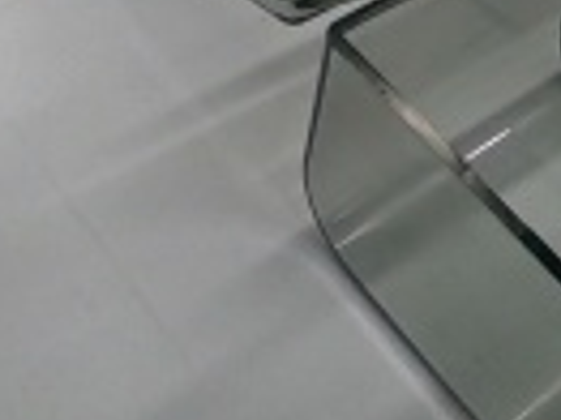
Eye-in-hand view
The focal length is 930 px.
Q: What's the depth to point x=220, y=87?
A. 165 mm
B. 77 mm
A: A
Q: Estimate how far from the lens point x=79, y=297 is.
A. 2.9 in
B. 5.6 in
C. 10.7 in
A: B
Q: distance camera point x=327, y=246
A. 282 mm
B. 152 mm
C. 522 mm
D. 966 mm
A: B
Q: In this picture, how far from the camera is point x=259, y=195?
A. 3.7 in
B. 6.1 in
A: B
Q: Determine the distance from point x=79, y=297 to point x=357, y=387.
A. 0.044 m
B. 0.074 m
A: A
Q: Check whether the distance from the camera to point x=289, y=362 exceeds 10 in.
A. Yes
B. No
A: B
